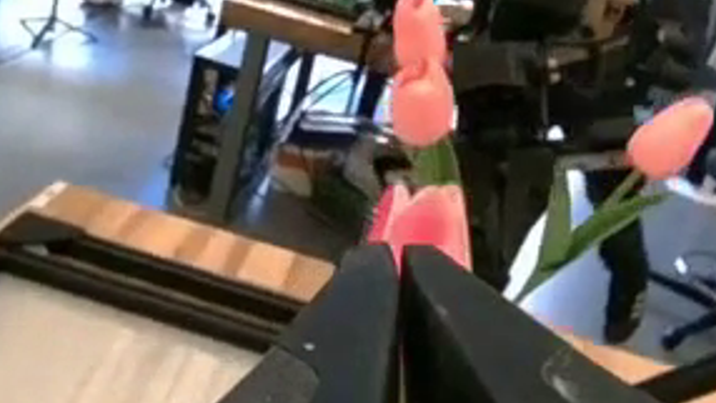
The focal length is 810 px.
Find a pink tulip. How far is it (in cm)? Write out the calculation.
Pixel: (667, 138)
Endpoints: (637, 167), (711, 107)
Span in the image = √((711 − 637)² + (167 − 107)²) = 95 px
Real span ≈ 4.7 cm
Distance = focal length × real span ÷ span in the image = 810 × 4.7 ÷ 95 = 40.1 cm
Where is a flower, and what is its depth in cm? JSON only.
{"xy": [421, 219], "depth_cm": 24.5}
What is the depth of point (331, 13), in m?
1.99
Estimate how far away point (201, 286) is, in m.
0.72
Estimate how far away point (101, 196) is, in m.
0.86
